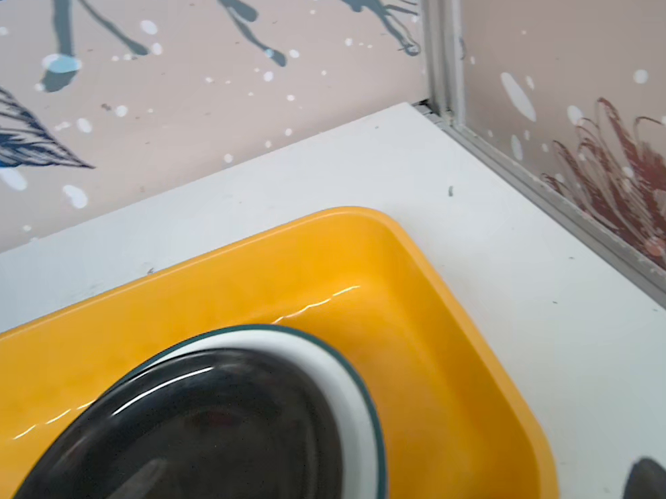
* **the black plate located at (227, 412) lateral offset from jaws (cm):** left: 9.6
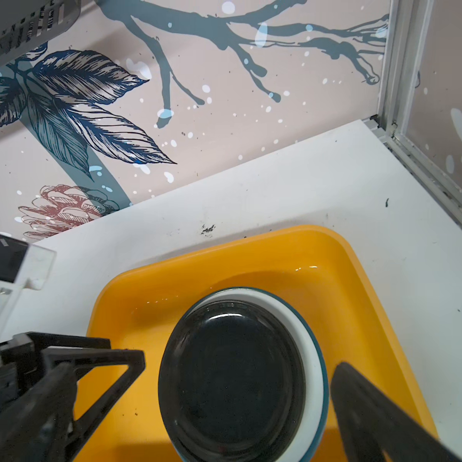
* **the yellow plastic bin located at (301, 263) lateral offset from jaws (cm):** right: 13.5
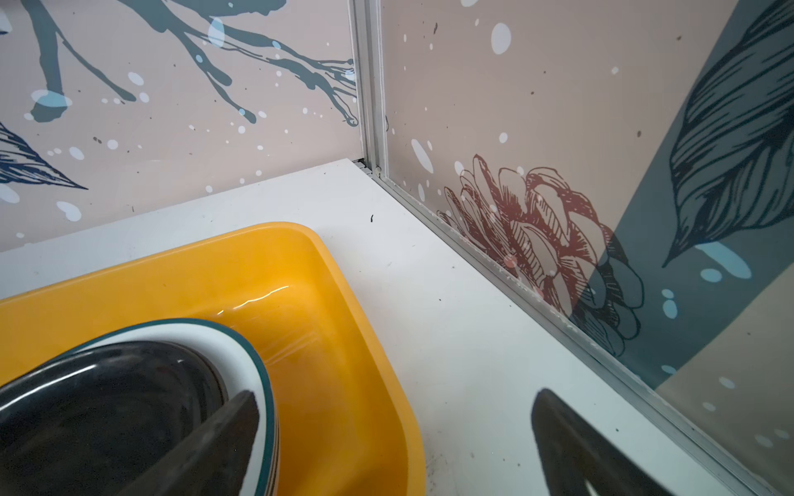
* **the yellow plastic bin located at (257, 280) lateral offset from jaws (cm):** left: 13.4
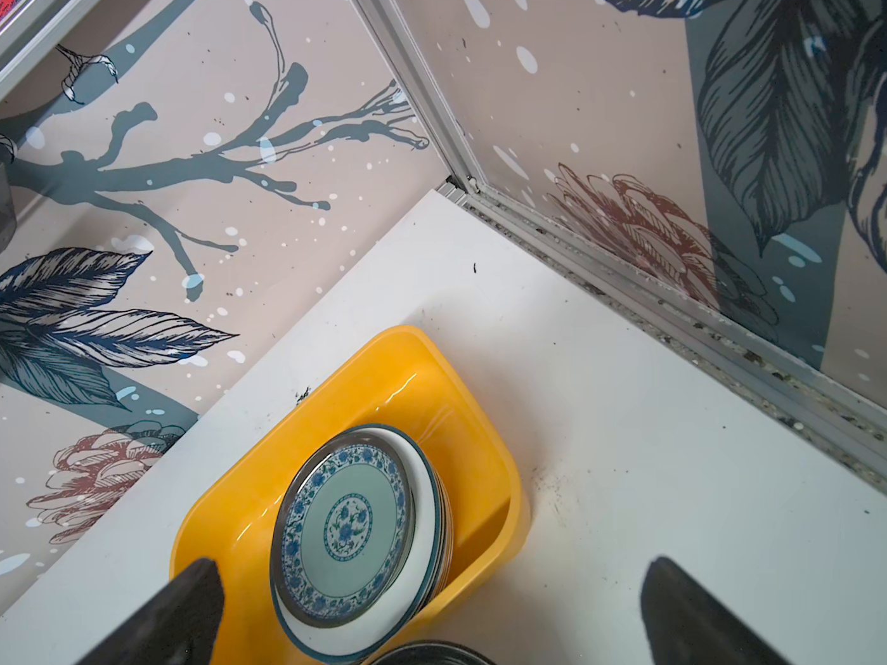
* **the yellow plastic bin located at (398, 387) lateral offset from jaws (cm):** left: 4.1
